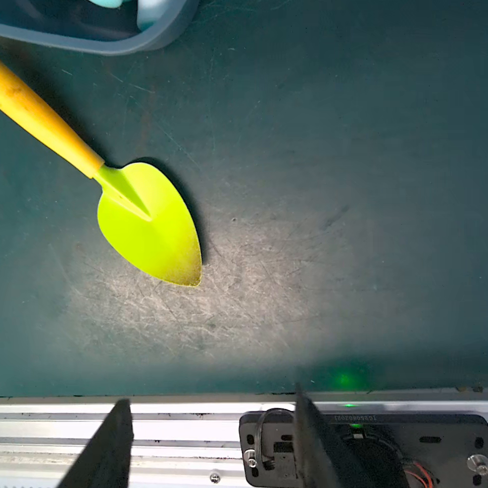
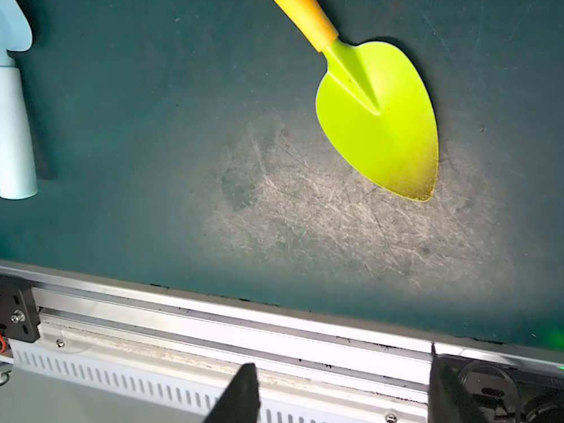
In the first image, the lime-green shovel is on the left.
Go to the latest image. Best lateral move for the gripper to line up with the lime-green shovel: right.
